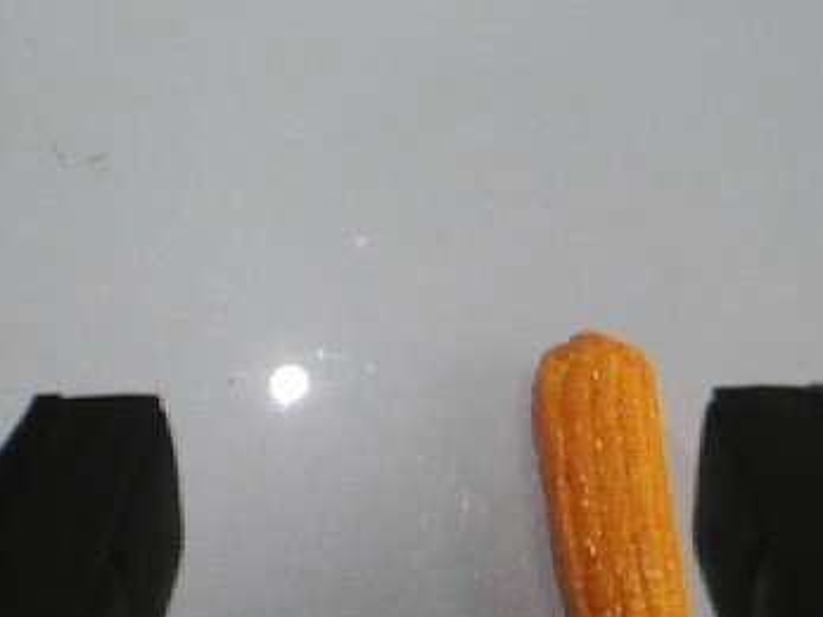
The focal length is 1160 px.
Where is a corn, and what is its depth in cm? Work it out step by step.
Location: (613, 528)
Endpoints: (550, 546), (674, 528)
Size in the image = √((674 − 550)² + (546 − 528)²) = 125 px
True size ≈ 4.1 cm
Depth = focal length × true size / size in the image = 1160 × 4.1 / 125 = 38.0 cm
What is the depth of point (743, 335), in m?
0.469
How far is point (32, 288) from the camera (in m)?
0.535
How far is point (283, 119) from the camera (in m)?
0.584
